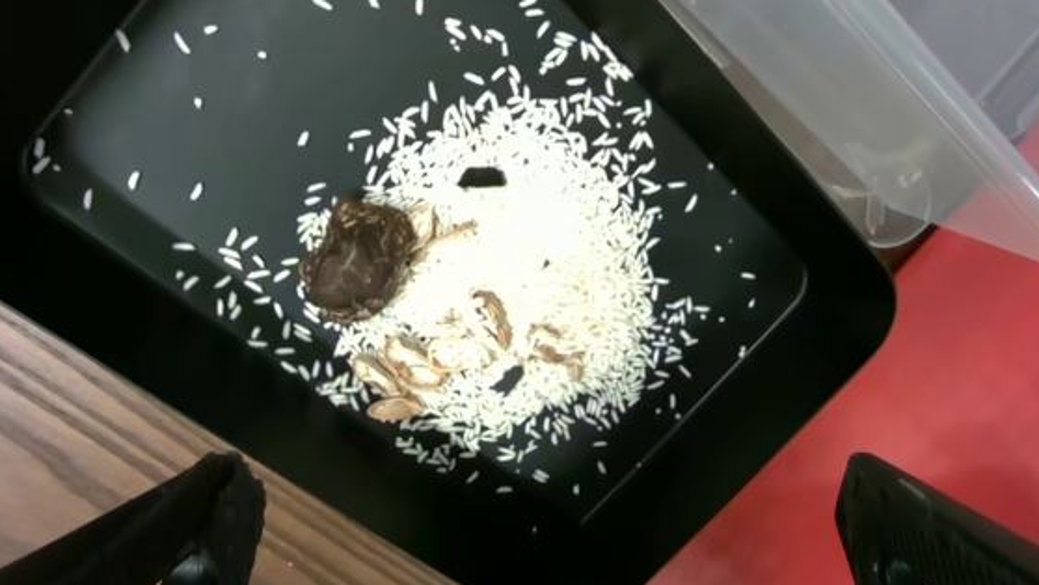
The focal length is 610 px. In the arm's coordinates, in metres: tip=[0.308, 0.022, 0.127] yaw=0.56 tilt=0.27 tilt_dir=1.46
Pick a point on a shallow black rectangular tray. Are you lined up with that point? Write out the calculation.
Shallow black rectangular tray: at (542, 543)
Spot straight below the gripper: (485, 280)
Gap right in the image ≈ 0.023 m
Gap up in the image ≈ -0.121 m
Image right, in the arm's axes = (cos(yaw), sin(yaw)) = (cos(0.56), sin(0.56)) = (0.847, 0.531)
Image up, in the arm's axes = (-sin(yaw), cos(yaw)) = (-0.531, 0.847)
Move = gap right * image right + gap up * image up = 0.023 * (0.847, 0.531) + (-0.121) * (-0.531, 0.847) = (0.084, -0.090) m
Goal = tip + move = (0.308, 0.022) + (0.084, -0.090) = (0.392, -0.068) m
Distance to move = sqrt(0.084^2 + (-0.090)^2) = 0.123 m
Lined up (within 0.02 m)? 0.123 >= 0.02, so no
